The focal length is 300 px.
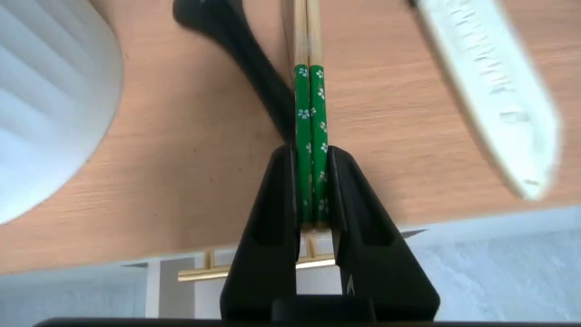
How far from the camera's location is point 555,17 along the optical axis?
201mm

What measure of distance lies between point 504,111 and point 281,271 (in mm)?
160

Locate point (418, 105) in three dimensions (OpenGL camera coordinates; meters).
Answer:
(0.076, 0.034, -0.175)

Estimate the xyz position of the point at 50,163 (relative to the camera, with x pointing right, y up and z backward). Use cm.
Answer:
(-11.9, -0.1, -14.6)

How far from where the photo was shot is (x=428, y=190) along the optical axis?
156 mm

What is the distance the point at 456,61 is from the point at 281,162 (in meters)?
0.133

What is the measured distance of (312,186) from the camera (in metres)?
0.117

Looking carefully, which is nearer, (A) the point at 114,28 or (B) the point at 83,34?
(B) the point at 83,34

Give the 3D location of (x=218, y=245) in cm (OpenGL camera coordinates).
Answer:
(-3.6, -4.2, -15.1)

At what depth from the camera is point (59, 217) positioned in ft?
0.512

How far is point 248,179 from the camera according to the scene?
16.2 cm

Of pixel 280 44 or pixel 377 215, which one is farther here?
pixel 280 44

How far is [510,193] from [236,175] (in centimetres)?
14.6

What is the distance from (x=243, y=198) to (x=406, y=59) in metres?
0.134

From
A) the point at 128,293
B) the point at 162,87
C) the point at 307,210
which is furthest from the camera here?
the point at 128,293

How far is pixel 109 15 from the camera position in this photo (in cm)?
20.8

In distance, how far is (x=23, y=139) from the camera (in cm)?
13.0

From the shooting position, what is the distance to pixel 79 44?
15.1 cm

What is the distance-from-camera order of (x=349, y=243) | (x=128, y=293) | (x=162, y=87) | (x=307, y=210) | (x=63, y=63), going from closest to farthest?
(x=349, y=243) < (x=307, y=210) < (x=63, y=63) < (x=162, y=87) < (x=128, y=293)

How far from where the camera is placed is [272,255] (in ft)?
0.251

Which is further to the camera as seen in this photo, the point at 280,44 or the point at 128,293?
the point at 128,293

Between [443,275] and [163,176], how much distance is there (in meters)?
0.882

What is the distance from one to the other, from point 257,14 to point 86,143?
142 millimetres
